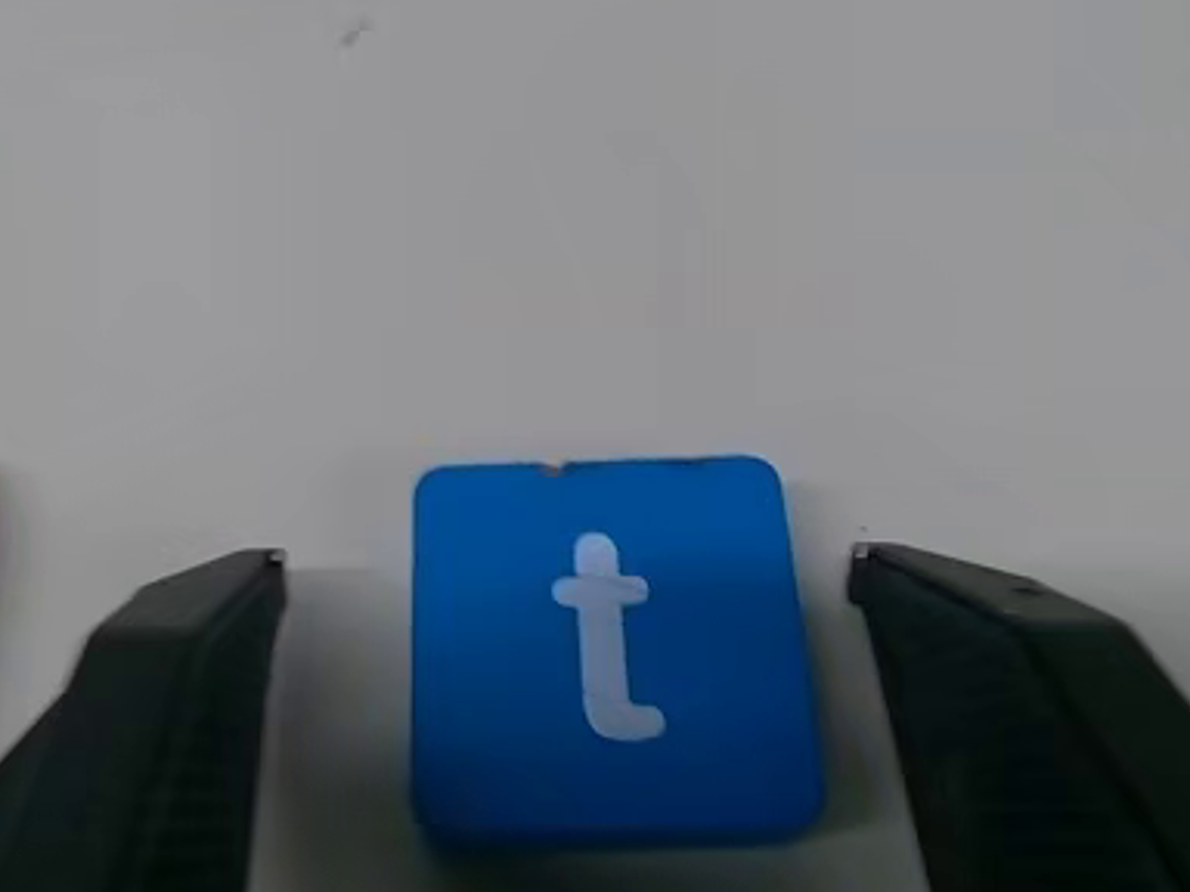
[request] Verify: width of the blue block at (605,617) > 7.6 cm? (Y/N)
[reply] N
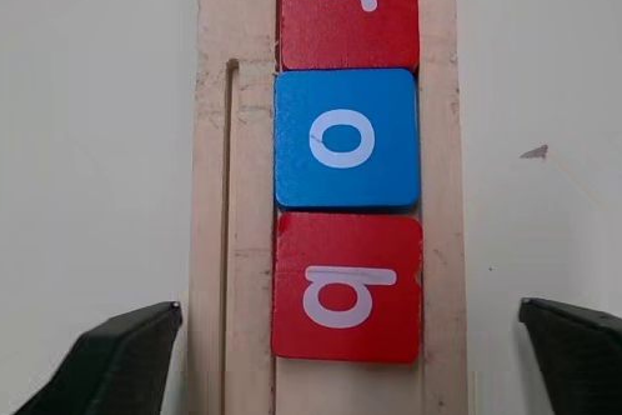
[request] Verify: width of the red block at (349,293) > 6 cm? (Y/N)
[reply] N
